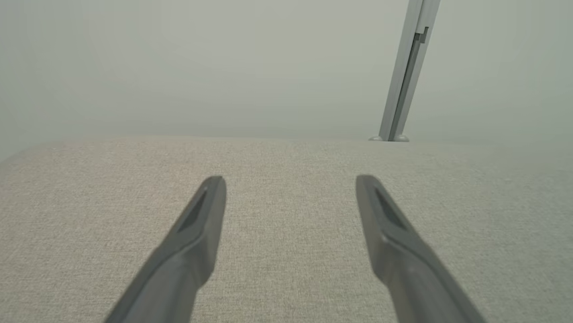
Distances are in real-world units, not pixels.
d(pixel 17,82, pixel 11,39): 9.4 cm
depth reading for pixel 289,1: 66.3 cm
pixel 11,39 observed depth: 66.7 cm
camera-to-pixel 41,169 distance: 39.8 cm
